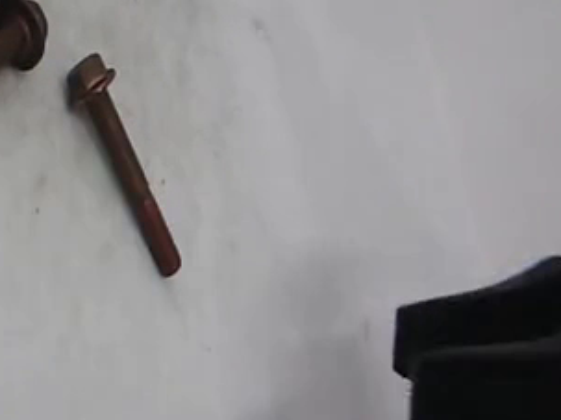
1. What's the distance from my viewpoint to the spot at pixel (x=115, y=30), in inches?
11.4 in, roughly.
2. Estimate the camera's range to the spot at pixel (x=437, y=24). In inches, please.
Approximately 25.1 in.
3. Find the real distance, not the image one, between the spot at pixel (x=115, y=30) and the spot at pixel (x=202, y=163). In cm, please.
Somewhere around 5.4 cm.
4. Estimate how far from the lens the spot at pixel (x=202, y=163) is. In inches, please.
Roughly 12.3 in from the viewpoint.
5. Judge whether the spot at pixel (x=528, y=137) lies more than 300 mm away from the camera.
yep
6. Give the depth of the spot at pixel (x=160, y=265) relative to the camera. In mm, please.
The camera is 263 mm from the spot at pixel (x=160, y=265).
